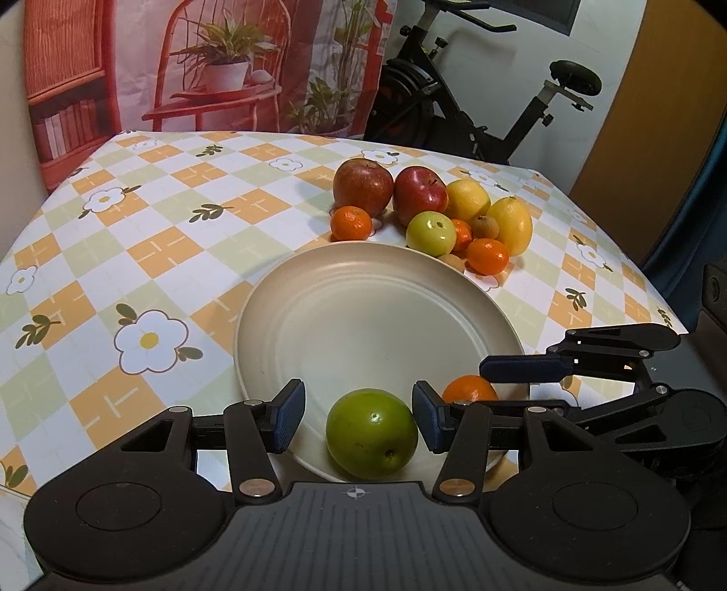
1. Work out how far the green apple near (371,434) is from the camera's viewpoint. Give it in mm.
Roughly 136 millimeters.
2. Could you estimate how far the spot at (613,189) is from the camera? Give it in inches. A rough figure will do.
Roughly 28 inches.
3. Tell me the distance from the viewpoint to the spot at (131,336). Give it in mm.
Roughly 199 millimeters.
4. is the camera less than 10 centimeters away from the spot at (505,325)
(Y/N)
N.
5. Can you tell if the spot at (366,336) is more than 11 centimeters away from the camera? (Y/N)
Y.
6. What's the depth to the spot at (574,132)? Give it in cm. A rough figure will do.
Roughly 108 centimeters.
